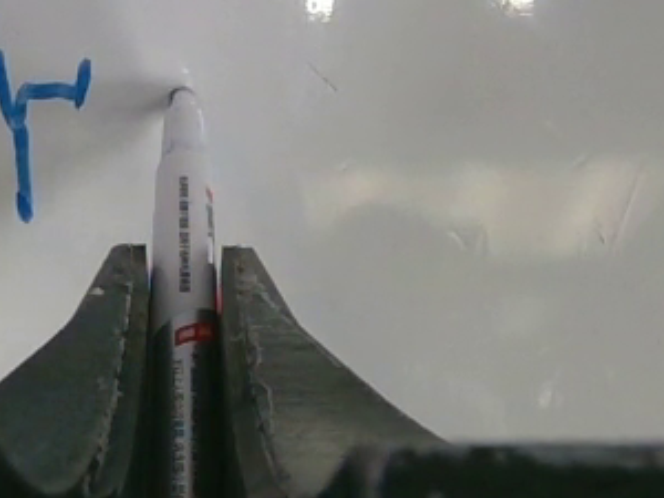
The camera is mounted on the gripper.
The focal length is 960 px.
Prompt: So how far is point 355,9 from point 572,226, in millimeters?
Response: 77 mm

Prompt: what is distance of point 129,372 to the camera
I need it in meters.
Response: 0.093 m

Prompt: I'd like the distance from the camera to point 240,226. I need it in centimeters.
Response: 21.5 cm

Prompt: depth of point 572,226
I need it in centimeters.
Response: 23.4 cm

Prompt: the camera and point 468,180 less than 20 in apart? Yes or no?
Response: yes

